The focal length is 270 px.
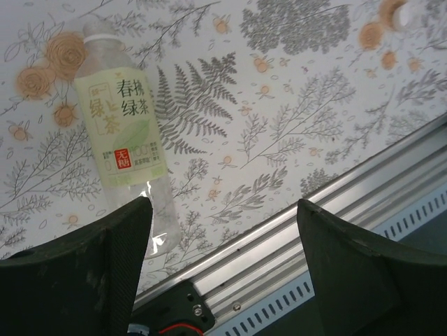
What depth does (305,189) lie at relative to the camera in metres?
0.339

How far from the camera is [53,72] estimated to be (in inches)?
10.30

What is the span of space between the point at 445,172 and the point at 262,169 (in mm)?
271

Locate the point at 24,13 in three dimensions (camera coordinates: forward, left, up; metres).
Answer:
(0.249, 0.180, 0.142)

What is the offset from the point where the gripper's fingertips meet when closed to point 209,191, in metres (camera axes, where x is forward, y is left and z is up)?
(0.165, 0.014, -0.007)

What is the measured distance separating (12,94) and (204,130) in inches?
7.39

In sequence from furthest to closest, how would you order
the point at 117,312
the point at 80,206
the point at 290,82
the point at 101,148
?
the point at 290,82, the point at 80,206, the point at 101,148, the point at 117,312

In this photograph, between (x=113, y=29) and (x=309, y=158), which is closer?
(x=113, y=29)

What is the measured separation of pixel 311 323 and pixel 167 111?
13.38 inches

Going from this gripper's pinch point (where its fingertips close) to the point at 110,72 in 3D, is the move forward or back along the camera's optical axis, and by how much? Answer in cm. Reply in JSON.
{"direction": "forward", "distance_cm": 7.3}

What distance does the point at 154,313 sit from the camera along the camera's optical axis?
1.041ft

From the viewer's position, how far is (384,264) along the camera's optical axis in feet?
0.213

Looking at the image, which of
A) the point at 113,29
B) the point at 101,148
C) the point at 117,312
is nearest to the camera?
the point at 117,312

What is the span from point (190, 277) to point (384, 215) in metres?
0.272

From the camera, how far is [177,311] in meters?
0.321

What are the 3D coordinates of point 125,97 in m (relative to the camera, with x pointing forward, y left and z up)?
(0.226, 0.079, 0.059)

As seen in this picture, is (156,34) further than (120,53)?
Yes

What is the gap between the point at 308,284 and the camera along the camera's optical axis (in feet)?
1.192

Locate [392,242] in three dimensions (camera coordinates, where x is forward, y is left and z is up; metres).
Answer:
(0.085, -0.054, -0.023)

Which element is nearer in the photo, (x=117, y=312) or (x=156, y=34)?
(x=117, y=312)

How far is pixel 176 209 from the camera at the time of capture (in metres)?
0.310

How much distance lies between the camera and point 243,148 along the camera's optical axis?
1.028 feet

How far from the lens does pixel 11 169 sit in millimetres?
268

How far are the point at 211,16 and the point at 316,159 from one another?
20.1 cm

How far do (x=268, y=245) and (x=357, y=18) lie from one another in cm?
29.0

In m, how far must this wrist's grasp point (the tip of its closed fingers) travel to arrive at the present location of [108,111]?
0.138

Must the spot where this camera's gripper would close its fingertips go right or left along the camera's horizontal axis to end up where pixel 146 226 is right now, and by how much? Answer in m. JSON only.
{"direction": "left", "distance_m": 0.040}
